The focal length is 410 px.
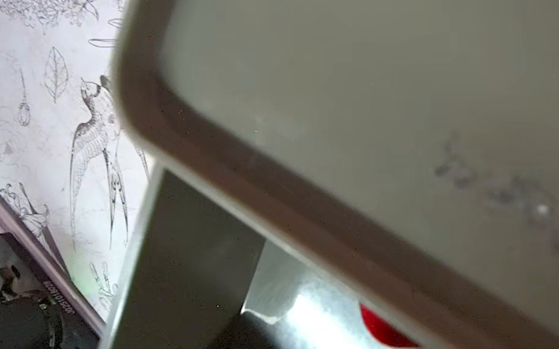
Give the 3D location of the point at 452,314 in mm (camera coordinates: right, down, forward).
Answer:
(26, 20, 58)

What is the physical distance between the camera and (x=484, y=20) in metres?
0.054

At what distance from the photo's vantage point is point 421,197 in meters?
0.061

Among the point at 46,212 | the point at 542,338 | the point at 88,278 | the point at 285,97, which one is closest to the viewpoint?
the point at 542,338

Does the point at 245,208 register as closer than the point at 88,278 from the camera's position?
Yes

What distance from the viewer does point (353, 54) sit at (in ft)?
0.214

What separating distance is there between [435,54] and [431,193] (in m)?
0.020

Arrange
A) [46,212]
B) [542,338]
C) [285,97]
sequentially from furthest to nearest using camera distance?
1. [46,212]
2. [285,97]
3. [542,338]

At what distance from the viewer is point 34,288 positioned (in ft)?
1.527

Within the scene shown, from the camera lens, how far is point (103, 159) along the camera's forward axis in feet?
1.392

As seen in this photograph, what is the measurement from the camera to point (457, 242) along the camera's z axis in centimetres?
5.8

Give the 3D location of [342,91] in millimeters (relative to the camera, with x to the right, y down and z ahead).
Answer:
(11, -13, 67)

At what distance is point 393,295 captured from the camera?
0.059 metres

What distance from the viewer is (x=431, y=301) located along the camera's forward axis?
0.060m

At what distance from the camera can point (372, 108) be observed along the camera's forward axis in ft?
0.210

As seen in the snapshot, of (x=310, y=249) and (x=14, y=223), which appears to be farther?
(x=14, y=223)

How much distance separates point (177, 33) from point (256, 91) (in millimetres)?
21

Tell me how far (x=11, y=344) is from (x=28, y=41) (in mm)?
274

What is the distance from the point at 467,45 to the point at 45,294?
48.7cm

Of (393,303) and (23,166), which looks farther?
(23,166)

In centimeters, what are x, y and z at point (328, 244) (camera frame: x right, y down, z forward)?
(0.8, 1.0, 6.6)

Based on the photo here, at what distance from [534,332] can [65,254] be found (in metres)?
0.474
